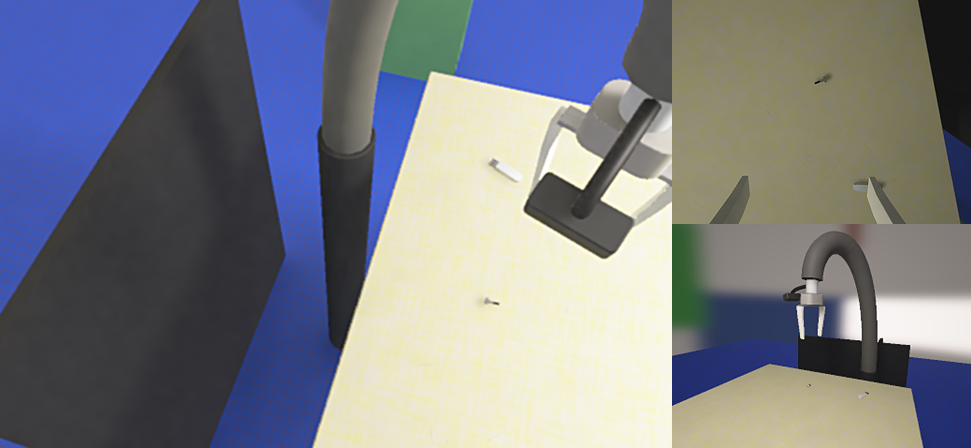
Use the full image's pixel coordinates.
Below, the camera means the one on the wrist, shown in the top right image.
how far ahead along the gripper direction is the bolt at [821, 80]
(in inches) 8.0 in.
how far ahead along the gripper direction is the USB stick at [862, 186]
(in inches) 7.9 in.
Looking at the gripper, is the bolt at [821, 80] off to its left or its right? Right.
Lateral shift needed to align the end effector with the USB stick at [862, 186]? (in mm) 95 mm right.
